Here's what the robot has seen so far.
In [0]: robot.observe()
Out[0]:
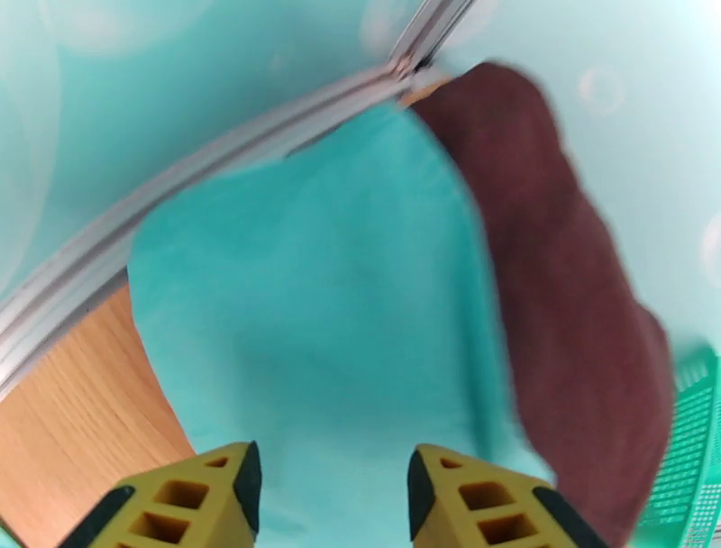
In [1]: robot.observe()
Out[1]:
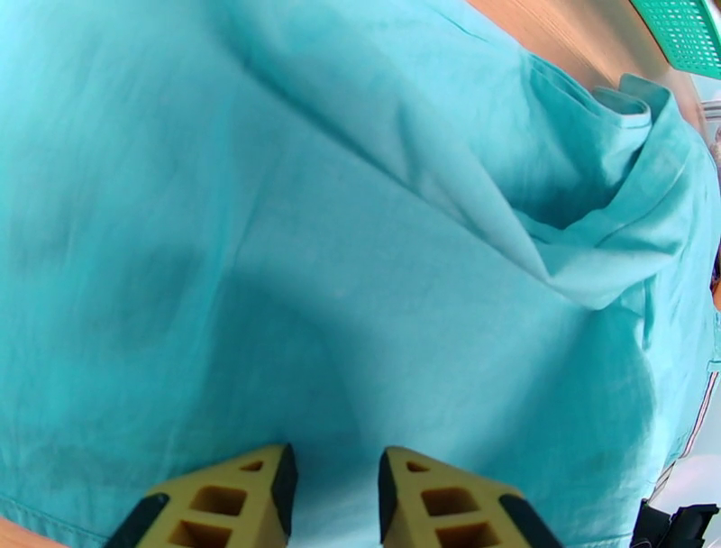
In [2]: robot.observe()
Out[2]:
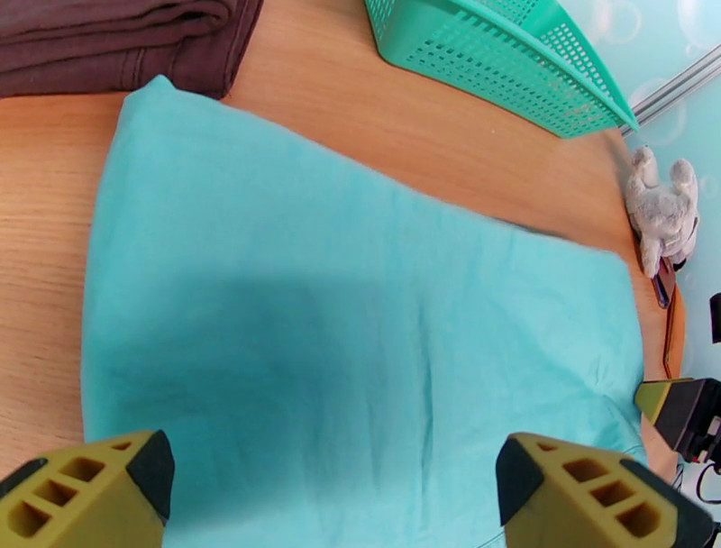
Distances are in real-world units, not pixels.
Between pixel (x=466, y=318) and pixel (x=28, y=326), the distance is 23.8cm.
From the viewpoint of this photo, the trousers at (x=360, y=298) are 18.9cm away.
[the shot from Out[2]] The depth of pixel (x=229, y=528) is 13.7cm.
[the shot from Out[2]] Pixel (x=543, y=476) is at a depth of 6.1cm.
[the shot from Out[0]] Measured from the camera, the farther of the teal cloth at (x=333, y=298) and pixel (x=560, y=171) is pixel (x=560, y=171).
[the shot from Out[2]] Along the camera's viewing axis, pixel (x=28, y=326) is 13.4cm out.
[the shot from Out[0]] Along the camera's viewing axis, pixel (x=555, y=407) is 17.1cm out.
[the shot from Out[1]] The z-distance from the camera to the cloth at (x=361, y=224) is 9.4cm.
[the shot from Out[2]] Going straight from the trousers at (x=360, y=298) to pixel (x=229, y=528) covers 13.0cm.
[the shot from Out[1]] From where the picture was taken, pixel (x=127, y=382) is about 7.6cm away.
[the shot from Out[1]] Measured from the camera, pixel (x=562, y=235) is 12.2cm away.
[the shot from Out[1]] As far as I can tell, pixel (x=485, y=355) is 11.4cm from the camera.
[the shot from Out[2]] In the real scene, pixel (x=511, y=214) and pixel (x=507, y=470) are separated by 25.1cm, point to point.
